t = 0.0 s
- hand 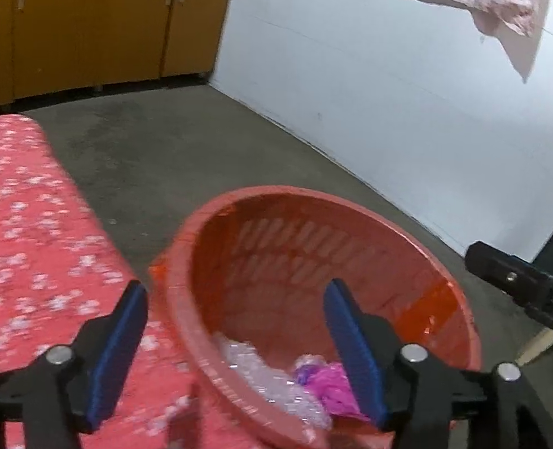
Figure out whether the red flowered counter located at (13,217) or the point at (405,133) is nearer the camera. red flowered counter located at (13,217)
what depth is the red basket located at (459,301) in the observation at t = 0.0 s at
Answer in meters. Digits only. 0.296
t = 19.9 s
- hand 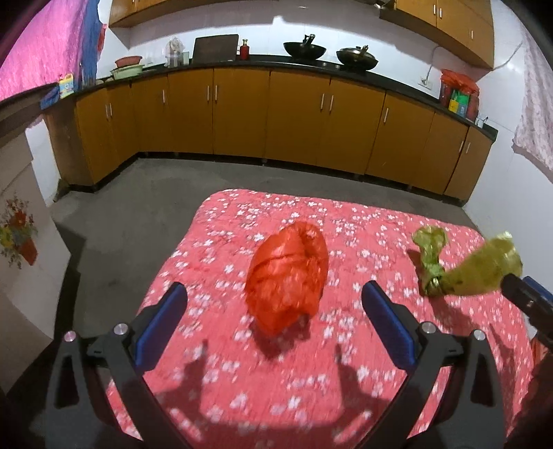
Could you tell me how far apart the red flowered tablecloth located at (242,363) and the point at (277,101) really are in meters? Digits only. 1.392
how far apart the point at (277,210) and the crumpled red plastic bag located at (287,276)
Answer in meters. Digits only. 0.172
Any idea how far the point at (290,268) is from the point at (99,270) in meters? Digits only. 1.023
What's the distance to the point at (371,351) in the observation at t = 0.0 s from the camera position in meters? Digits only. 0.083
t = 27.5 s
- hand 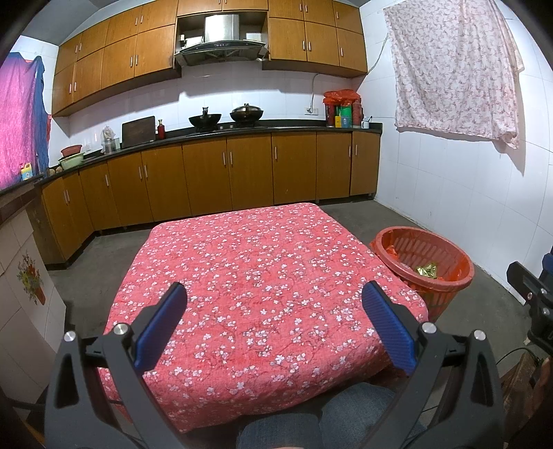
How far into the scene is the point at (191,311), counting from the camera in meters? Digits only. 0.302
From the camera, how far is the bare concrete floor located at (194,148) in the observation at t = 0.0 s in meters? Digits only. 1.355
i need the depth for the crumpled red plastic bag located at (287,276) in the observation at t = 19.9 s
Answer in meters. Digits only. 0.121
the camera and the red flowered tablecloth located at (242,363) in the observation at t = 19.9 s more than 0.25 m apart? No.
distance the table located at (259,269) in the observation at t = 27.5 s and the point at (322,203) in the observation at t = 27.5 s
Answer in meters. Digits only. 1.812
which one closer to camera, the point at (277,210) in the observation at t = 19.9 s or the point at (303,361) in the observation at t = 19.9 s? point at (303,361) in the observation at t = 19.9 s
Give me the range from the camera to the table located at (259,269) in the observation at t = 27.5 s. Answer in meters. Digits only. 0.401
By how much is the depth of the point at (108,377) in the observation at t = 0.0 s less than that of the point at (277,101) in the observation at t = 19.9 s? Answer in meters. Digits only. 1.124
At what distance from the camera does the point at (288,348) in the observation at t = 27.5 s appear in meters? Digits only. 0.243
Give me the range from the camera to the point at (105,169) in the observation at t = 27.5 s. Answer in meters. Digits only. 1.402
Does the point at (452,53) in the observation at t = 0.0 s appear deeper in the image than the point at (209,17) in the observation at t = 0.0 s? No.
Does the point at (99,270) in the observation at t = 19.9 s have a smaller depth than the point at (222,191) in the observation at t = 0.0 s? Yes.
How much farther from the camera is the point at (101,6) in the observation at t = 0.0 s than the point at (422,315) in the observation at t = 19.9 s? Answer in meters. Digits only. 1.005
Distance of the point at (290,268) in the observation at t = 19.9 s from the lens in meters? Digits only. 0.147
